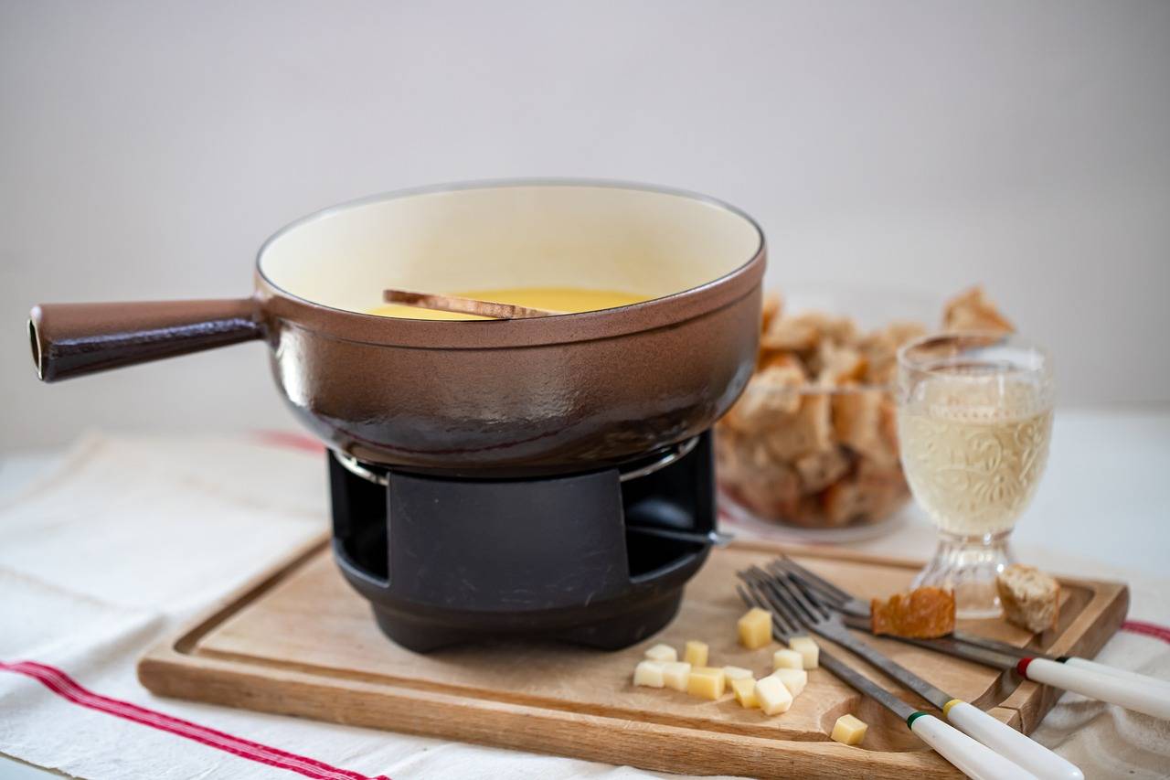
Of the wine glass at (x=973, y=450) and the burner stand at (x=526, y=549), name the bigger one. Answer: the burner stand
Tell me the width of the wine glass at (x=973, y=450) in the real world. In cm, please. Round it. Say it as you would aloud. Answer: seven centimetres
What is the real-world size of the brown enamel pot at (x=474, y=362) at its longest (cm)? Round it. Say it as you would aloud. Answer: thirty-two centimetres
